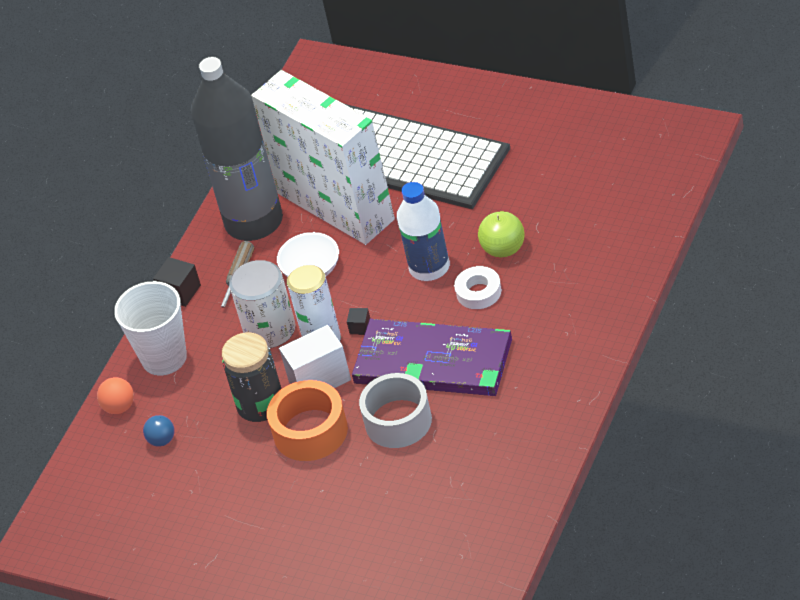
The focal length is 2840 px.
1. What's the distance from my viewpoint to the bottle at <235, 155>? In meters, please.
4.00m
2. What's the distance from my viewpoint to the jar at <250, 375>? In meters, please.
3.81m
3. What's the distance from my viewpoint to the ball at <115, 395>? In meters, please.
3.90m
4. What's the distance from my viewpoint to pixel <243, 336>? In meters, please.
3.84m
5. What's the distance from my viewpoint to the can at <312, 300>? In meters, please.
3.87m
6. What's the distance from my viewpoint to pixel <797, 188>? In meters, please.
5.23m
7. Compute the depth of pixel <432, 389> in camera coordinates. In meters, please.
3.88m
